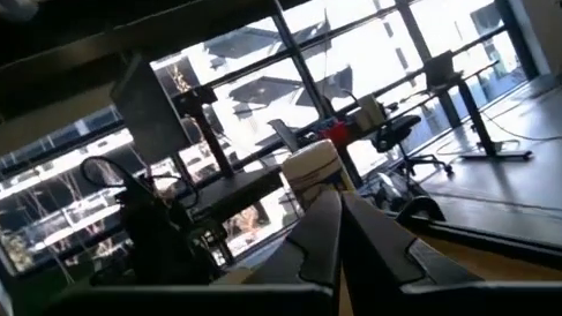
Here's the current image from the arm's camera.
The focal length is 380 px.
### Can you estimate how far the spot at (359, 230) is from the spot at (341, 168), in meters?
Looks like 0.59 m.

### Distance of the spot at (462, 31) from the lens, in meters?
About 4.29 m from the camera.

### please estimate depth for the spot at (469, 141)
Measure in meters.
It's roughly 3.96 m from the lens.

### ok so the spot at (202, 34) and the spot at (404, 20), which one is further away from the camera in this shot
the spot at (404, 20)

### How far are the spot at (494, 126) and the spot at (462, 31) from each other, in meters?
The distance is about 1.24 m.

